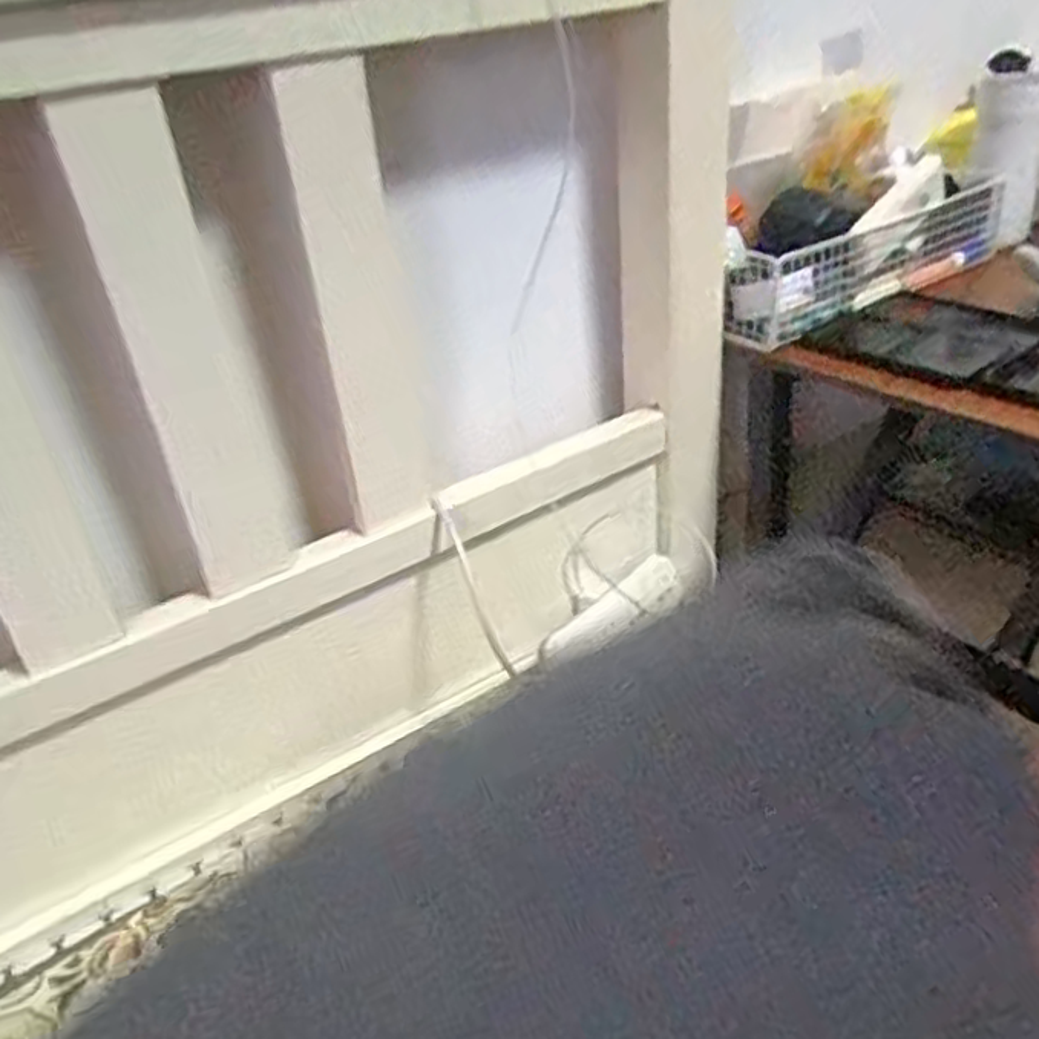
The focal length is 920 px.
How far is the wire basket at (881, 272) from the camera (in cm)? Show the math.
Opposite edges: (723, 312), (997, 231)
Real span ≈ 28.9 cm
Span in pixels = sqrt((997 - 723)^2 + (312 - 231)^2) = 286 px
Depth = focal length * real span / span in pixels = 920 * 28.9 / 286 = 93.0 cm
